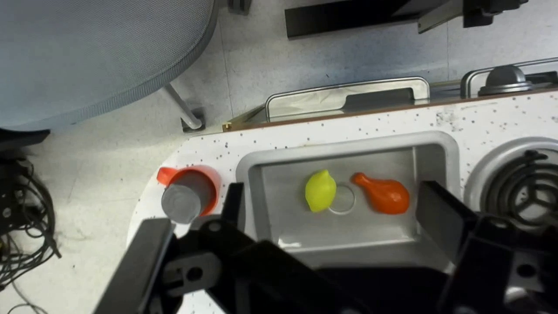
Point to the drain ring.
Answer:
(343,199)

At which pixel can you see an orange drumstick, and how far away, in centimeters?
[388,196], 39.8 centimeters

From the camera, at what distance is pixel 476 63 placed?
83.8cm

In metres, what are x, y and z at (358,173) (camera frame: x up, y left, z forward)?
(-0.021, -0.105, 0.416)

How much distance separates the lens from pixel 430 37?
837 millimetres

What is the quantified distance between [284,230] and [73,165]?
33.16 inches

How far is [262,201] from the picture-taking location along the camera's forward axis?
1.392 ft

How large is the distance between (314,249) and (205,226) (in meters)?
0.359

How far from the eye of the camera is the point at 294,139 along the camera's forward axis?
361 mm

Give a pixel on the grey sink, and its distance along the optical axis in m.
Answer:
(340,233), 0.442 m

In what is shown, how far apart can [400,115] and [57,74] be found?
47.5 cm

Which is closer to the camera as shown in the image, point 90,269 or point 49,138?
point 49,138

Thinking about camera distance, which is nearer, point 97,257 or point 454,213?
point 454,213

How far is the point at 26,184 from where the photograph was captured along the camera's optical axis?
0.983 metres

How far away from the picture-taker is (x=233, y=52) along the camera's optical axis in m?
0.890

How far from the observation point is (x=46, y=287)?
1084mm

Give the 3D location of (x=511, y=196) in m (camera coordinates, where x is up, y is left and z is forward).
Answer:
(-0.041, -0.245, 0.336)

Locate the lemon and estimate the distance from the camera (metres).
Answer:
[320,190], 0.397 metres

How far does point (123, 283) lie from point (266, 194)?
1.142 ft

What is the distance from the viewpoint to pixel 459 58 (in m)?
0.839

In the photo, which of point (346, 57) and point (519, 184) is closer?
point (519, 184)
